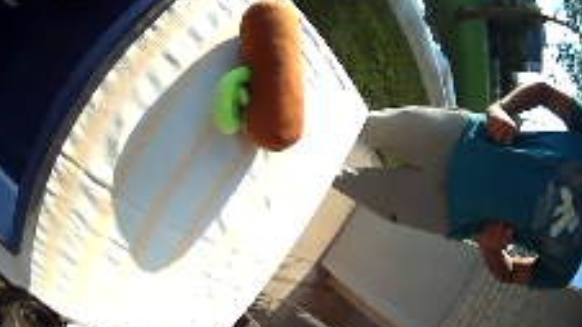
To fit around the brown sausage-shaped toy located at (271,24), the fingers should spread 60 millimeters.
